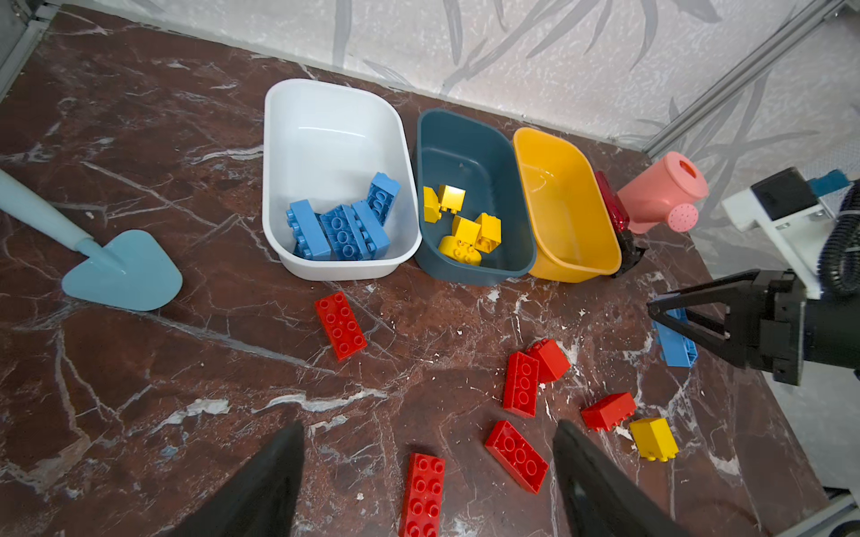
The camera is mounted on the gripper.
Prompt: If you covered the half of the photo that does show the pale blue trowel, which half would stay visible, right or left?
Response: right

Prompt: Which way does the red lego at pixel (506, 444) slide in the picture if it's pulled toward the pale blue trowel, right or left?
Response: left

Prompt: With a gradient filter shading the upper part of the frame, which of the pale blue trowel or the red lego at pixel (506, 444) receives heavier shading?
Response: the pale blue trowel

Prompt: Moving your eyes upward from the bottom of the picture, which do you hit first: the red lego at pixel (506, 444) or the pale blue trowel?
Response: the red lego

